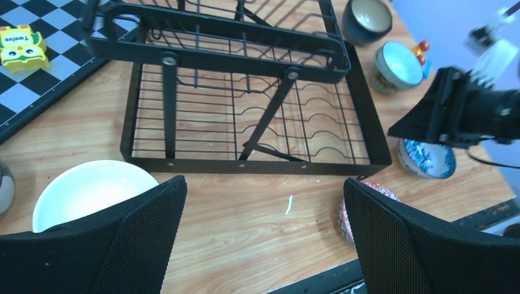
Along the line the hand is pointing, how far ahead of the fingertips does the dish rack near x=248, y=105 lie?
29 cm

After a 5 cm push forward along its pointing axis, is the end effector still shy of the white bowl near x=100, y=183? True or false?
True

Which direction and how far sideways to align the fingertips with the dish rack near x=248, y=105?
4 cm left

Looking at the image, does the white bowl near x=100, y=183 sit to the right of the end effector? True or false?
False

